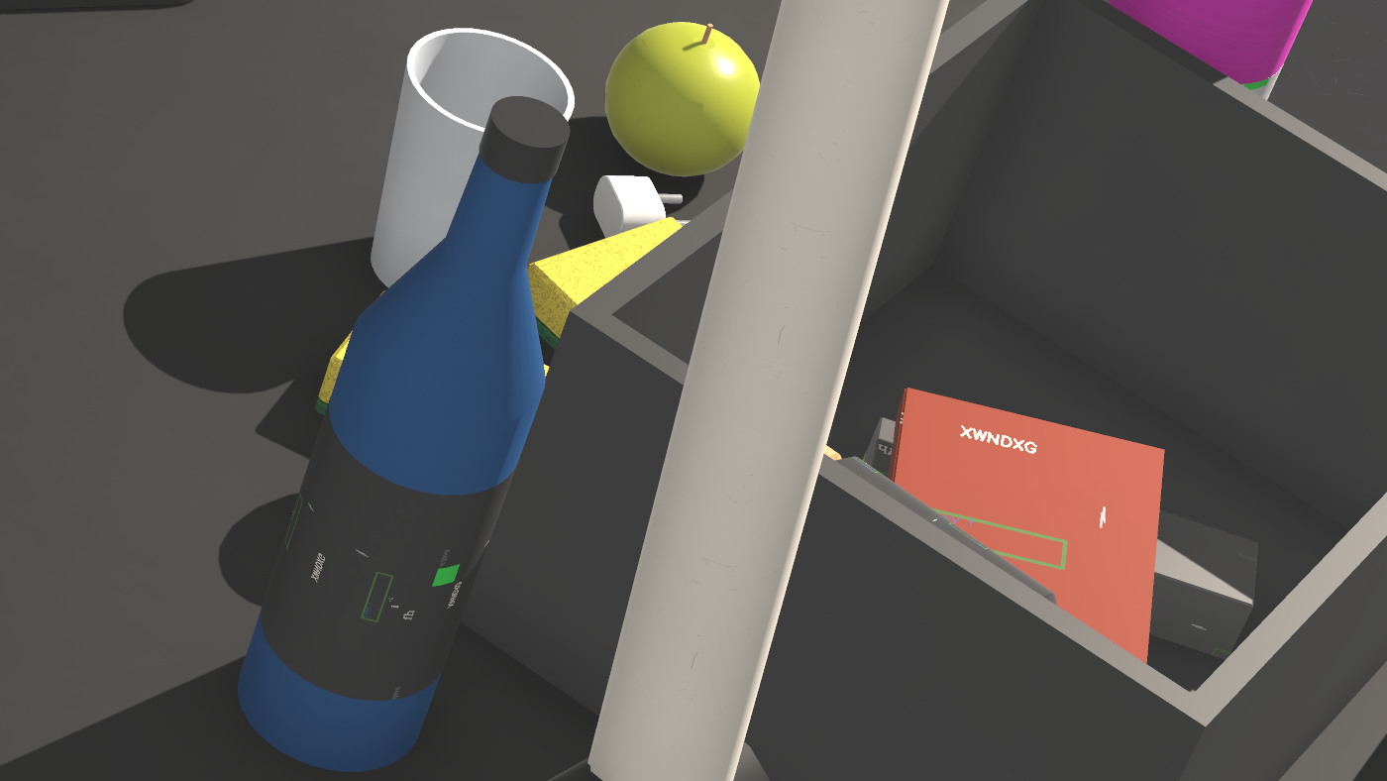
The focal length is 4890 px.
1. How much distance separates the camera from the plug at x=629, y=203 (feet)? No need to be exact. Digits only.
7
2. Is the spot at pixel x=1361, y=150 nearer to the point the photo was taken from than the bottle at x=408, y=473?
no
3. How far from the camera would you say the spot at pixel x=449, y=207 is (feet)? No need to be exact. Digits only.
7
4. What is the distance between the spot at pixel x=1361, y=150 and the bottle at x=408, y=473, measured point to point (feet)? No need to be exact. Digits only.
7
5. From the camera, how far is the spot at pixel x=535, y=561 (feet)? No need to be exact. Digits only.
7
